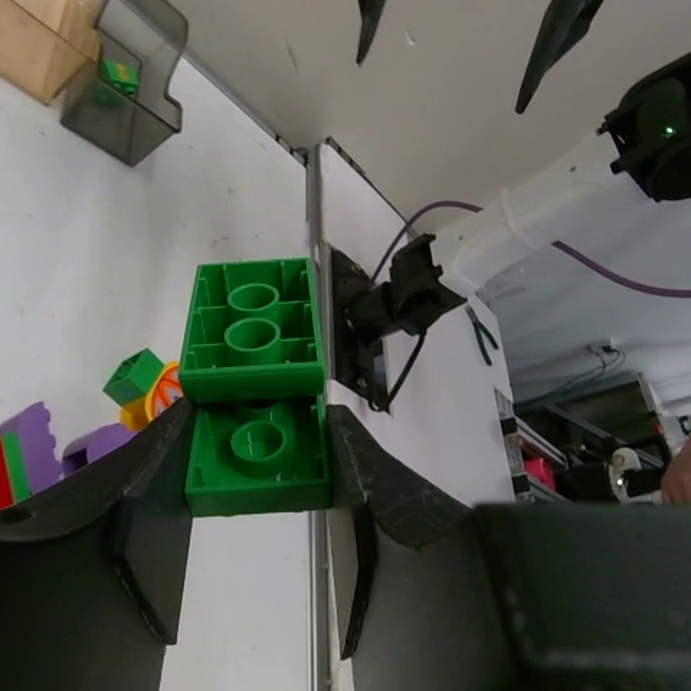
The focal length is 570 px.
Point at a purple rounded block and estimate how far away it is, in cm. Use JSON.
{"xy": [32, 423], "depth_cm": 32.5}
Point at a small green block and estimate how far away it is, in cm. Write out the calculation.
Location: (136, 375)
Edges: (114, 401), (154, 356)
Size in the image = √((154 − 114)² + (401 − 356)²) = 60 px
True size ≈ 4.3 cm
Distance = focal length × true size / size in the image = 570 × 4.3 / 60 = 40.9 cm
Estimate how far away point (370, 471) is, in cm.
9.5
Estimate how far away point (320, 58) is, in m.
0.734
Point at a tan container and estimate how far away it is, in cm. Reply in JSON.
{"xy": [36, 43], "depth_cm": 40.5}
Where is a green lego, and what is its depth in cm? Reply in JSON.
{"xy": [254, 344], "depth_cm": 14.1}
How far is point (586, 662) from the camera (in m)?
0.028
